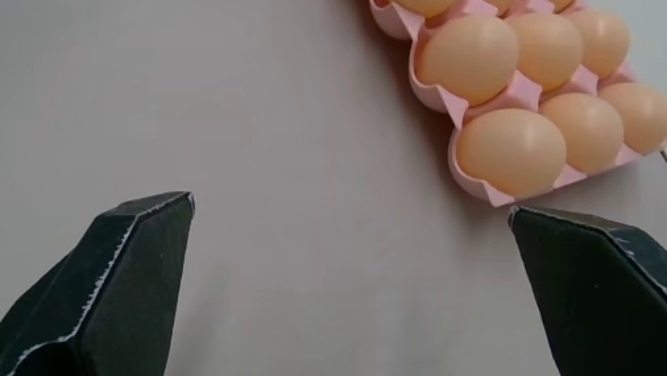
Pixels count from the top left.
Give the pale orange egg's coordinates in the camera frame, in m, with axes x forward, y left, z up.
=> [0.226, -0.066, 0.054]
